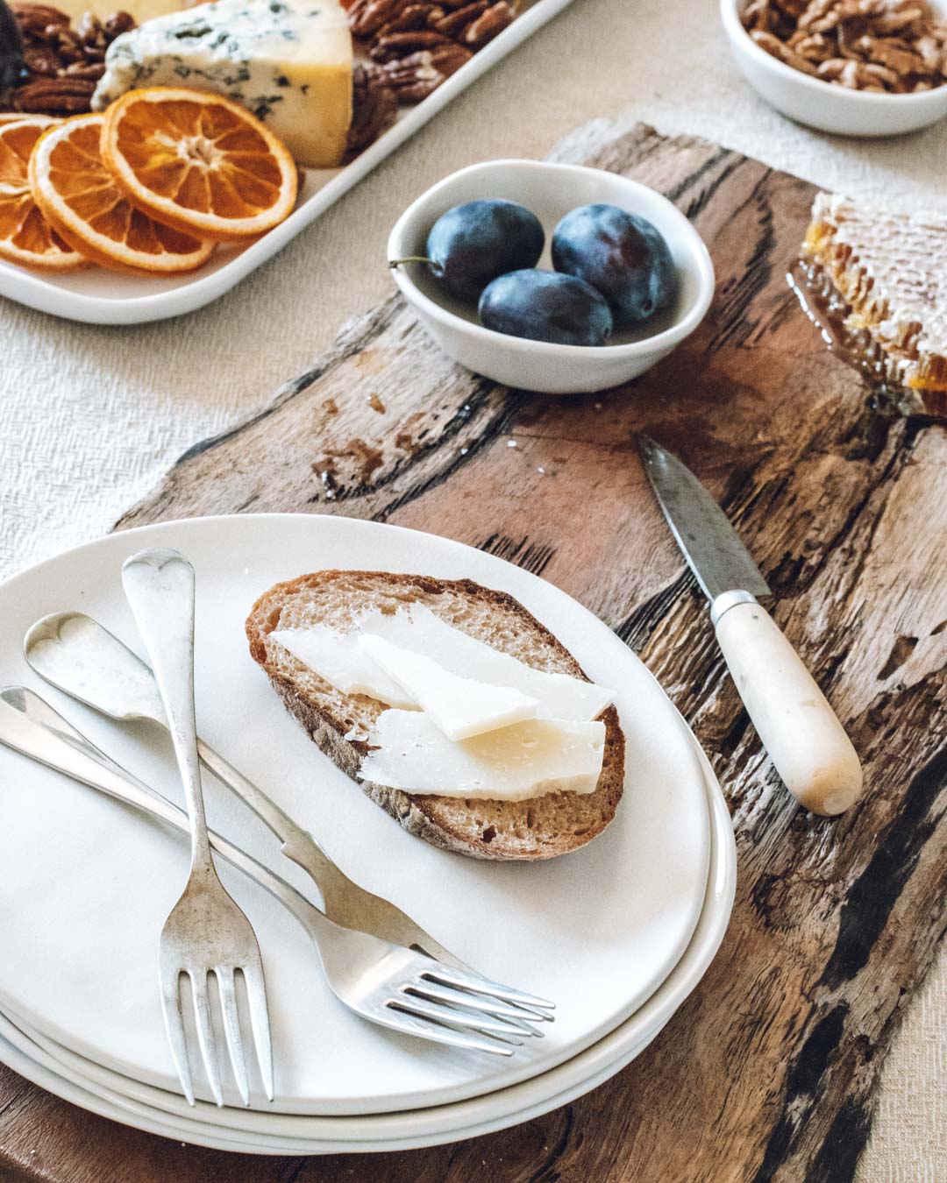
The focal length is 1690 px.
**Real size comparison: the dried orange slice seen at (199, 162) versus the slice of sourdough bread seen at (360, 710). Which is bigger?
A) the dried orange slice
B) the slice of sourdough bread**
B

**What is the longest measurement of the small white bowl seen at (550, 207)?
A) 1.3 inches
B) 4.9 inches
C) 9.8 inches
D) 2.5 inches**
B

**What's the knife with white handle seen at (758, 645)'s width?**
0.7 inches

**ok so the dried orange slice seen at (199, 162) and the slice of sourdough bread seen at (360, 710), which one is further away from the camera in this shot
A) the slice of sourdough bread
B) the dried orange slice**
B

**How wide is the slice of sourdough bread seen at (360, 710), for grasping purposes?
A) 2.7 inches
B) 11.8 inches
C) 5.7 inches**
A

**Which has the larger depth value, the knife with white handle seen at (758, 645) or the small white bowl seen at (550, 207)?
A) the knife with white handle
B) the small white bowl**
B

